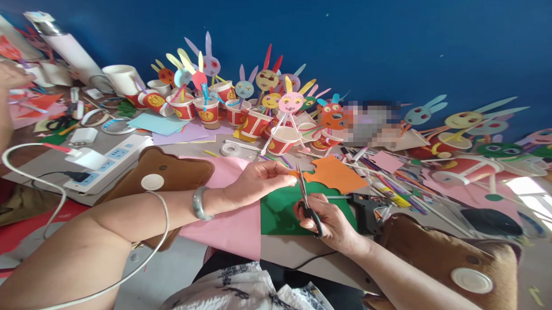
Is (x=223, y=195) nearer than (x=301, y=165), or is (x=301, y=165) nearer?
(x=223, y=195)

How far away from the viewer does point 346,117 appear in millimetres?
458

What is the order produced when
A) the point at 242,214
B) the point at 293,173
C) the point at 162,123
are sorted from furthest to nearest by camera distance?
the point at 162,123 > the point at 242,214 > the point at 293,173

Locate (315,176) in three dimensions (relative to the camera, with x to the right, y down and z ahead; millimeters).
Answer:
(94, 74, 394)

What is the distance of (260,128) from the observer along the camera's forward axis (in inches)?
15.14

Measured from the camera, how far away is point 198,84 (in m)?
0.313

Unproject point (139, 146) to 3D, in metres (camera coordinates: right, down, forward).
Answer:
(-0.323, -0.027, 0.276)

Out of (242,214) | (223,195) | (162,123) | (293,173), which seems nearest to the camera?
(223,195)

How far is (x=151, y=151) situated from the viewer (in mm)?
248

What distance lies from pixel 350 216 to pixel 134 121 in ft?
2.107

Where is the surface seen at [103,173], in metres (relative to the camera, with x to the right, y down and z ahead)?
(-0.351, 0.051, 0.219)

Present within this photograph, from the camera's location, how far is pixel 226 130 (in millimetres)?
424

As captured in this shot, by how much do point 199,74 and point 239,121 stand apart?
7.10 inches

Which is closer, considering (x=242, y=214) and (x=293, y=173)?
(x=293, y=173)

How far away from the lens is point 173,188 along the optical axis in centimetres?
22.9

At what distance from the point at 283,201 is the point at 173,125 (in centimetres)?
41.3

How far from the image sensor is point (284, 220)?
0.300 meters

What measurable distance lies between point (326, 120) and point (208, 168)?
0.296m

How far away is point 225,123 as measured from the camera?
1.451ft

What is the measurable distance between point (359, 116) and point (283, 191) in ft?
1.133

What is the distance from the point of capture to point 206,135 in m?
0.386

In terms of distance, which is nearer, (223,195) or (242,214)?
(223,195)

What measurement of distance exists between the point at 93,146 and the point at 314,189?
57.2 centimetres
